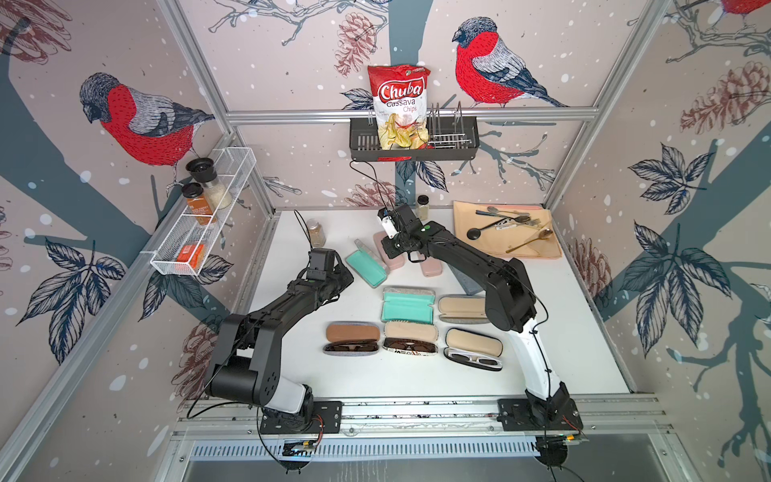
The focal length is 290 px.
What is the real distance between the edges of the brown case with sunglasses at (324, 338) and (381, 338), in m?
0.171
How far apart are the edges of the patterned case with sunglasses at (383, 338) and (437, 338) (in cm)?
16.2
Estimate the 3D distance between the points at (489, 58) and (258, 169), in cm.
89.3
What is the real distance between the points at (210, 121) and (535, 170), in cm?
118.2
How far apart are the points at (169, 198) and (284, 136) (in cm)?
43.4
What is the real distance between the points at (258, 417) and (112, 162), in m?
0.671
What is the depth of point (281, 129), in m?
1.024
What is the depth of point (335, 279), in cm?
81.0
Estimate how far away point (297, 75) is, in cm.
88.5
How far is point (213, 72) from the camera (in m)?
0.855
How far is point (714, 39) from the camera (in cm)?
61.5
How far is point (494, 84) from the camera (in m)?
0.914
